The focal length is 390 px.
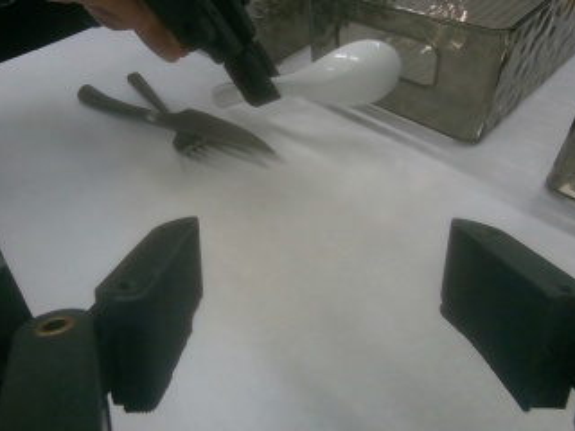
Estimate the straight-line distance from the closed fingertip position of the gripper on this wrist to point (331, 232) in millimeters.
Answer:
114

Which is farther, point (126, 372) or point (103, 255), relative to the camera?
point (103, 255)

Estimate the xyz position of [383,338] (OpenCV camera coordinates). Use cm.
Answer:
(4.4, 5.7, 18.0)

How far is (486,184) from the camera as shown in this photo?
0.771 ft

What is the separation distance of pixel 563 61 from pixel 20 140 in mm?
447

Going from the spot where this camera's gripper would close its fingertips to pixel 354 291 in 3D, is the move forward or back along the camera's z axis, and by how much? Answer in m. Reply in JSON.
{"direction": "forward", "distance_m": 0.086}

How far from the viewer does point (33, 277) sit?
0.231 meters

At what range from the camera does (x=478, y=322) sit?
0.087 meters

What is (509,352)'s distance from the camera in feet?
0.255

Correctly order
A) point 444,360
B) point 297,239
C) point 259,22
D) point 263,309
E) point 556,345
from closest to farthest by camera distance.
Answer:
point 556,345, point 444,360, point 263,309, point 297,239, point 259,22

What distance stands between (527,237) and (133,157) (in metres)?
0.266

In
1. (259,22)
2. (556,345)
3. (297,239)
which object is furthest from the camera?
(259,22)

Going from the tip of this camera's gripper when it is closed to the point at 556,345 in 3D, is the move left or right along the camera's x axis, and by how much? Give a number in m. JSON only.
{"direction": "right", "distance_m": 0.039}

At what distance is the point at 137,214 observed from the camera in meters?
0.255

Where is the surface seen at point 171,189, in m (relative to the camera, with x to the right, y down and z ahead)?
(-0.079, -0.018, 0.268)

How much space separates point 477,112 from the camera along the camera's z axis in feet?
0.783

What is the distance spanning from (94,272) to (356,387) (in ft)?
0.526

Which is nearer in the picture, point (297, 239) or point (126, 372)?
point (126, 372)

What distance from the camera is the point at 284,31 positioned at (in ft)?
1.151

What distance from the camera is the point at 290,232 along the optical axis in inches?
9.02

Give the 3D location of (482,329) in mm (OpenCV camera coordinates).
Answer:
(43, 25, 86)

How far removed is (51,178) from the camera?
0.961ft

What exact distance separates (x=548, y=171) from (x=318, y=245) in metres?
0.148

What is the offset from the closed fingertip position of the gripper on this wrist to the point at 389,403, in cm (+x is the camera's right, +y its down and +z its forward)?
(3.4, 7.2, 5.0)

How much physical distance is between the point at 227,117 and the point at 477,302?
26.5 centimetres

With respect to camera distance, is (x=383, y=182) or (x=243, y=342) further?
(x=383, y=182)

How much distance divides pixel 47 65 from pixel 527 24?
45.0 cm
